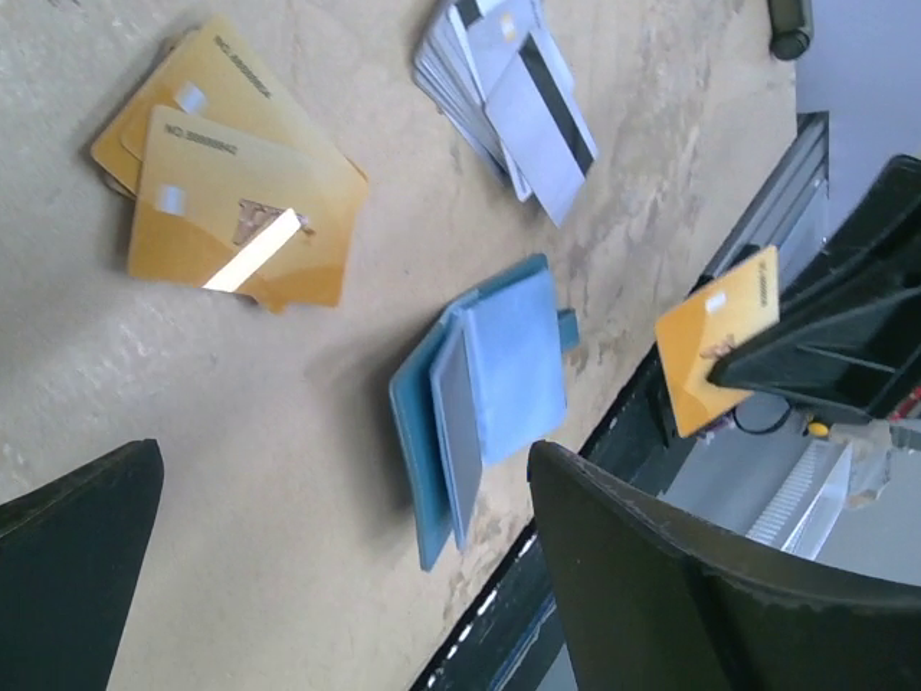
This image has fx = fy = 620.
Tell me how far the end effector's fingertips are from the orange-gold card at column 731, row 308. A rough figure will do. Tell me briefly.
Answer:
My estimate: 18 centimetres.
